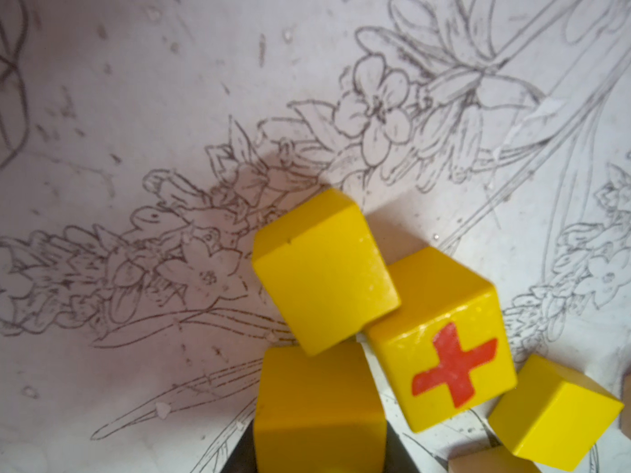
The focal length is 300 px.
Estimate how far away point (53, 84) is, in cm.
6.8
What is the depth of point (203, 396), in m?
0.098
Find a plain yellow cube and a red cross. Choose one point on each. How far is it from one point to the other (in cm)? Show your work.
Plain yellow cube: at (317, 466), depth ≈ 7.3 cm
Red cross: at (442, 345), depth ≈ 6.8 cm
Difference in the image plane ≈ 4.0 cm
Depth difference = 7.3 − 6.8 = 0.5 cm
Distance = √(difference in the image plane² + depth difference²) = √(4.0² + 0.5²) = 4.0 cm
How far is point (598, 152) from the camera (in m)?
0.090
